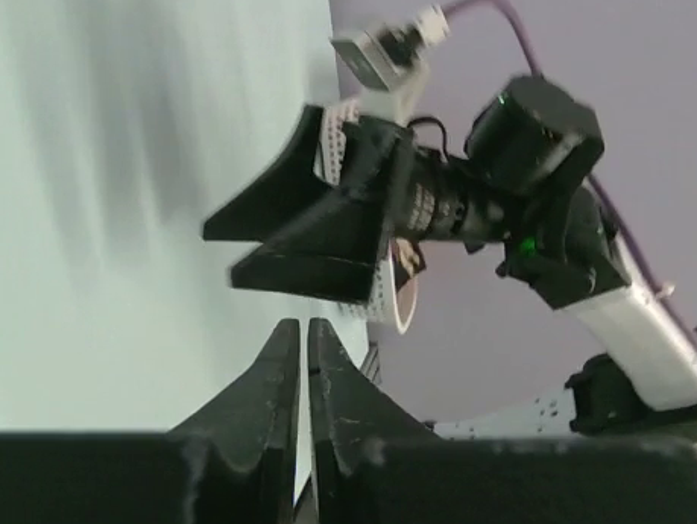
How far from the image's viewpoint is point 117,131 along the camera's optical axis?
35.2cm

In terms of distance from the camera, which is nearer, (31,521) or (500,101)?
(31,521)

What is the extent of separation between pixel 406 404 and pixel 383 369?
0.079m

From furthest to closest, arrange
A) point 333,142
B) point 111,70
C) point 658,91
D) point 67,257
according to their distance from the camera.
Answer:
point 658,91, point 333,142, point 111,70, point 67,257

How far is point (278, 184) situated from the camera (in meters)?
0.424

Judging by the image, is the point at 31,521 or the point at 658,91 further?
the point at 658,91

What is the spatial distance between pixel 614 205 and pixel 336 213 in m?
0.697

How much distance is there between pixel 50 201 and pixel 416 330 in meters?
0.832

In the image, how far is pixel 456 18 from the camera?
91.5 centimetres

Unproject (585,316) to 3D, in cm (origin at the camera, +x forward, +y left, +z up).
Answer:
(46.9, -18.2, -4.2)

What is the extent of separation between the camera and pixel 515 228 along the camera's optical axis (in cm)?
42.1

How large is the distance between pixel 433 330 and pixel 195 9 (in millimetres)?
725

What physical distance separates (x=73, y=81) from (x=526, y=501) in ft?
1.130

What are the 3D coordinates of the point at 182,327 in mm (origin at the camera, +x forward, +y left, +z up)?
(410, 117, -45)

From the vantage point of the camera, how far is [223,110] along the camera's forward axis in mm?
506

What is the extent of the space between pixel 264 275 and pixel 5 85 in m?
0.161

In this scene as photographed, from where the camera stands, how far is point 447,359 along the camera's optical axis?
1.064 meters

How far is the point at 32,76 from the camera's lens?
0.284m

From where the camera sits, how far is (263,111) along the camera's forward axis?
0.603m

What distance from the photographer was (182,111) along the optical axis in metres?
0.434

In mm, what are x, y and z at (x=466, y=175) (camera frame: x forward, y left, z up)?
(403, -78, 59)

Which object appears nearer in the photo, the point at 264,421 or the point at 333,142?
the point at 264,421

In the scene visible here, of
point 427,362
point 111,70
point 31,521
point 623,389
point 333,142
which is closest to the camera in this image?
point 31,521
